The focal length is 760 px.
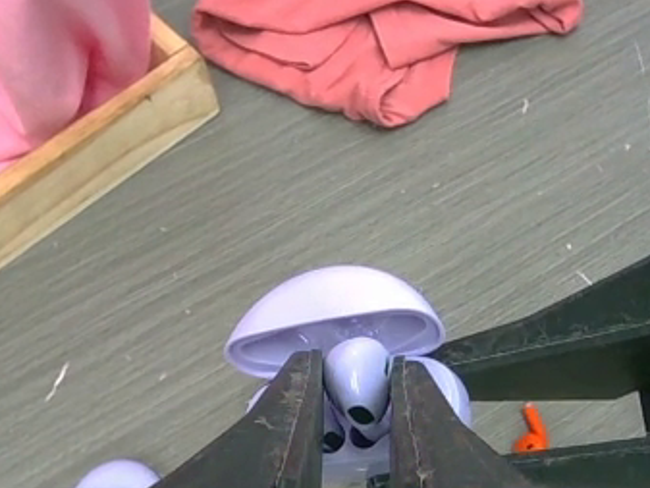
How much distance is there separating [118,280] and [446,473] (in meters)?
0.404

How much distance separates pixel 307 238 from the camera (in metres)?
0.468

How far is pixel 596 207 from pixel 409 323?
342 millimetres

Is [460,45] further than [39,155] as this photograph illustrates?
Yes

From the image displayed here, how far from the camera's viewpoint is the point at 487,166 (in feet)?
1.582

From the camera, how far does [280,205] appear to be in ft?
1.583

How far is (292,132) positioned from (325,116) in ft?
0.082

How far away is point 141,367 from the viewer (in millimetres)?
433

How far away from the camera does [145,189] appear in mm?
500

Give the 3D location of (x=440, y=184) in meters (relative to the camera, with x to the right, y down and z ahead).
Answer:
(0.073, -0.037, 0.479)

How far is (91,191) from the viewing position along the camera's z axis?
19.38 inches

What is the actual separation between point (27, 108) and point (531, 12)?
33.6 centimetres

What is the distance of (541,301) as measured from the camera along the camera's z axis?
428 mm

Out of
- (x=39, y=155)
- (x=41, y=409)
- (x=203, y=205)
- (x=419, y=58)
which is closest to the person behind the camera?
(x=41, y=409)

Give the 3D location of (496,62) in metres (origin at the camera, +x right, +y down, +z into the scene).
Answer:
(0.120, -0.126, 0.529)

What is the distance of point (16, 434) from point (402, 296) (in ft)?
1.116

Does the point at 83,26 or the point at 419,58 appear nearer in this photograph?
the point at 83,26

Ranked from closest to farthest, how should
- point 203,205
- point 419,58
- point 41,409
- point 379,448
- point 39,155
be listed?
point 379,448
point 41,409
point 39,155
point 203,205
point 419,58

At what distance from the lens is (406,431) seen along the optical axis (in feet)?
0.339

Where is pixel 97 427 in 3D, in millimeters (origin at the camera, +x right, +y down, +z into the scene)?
(-125, 101, 417)

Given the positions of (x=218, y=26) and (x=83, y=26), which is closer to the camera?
(x=83, y=26)

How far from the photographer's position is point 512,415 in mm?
394
